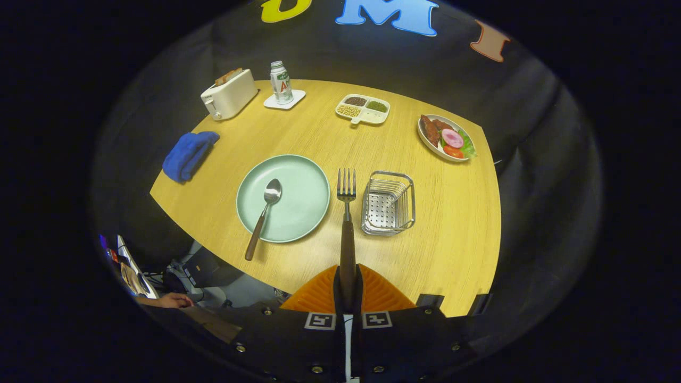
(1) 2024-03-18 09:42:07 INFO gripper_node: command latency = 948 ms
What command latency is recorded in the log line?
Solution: 948 ms
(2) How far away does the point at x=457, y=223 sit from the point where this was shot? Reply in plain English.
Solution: Relative to the camera, the point at x=457, y=223 sits at a depth of 33.2 centimetres.
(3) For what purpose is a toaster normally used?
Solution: A toaster is normally used to brown slices of bread with heat.
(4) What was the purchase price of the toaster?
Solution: The photo cannot show its price.
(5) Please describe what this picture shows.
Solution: A wide-angle view shows a gripper holding a fork above a wooden table set with a plate, a spoon, a wire basket, a toaster, a bottle, a blue cloth and dishes of food.
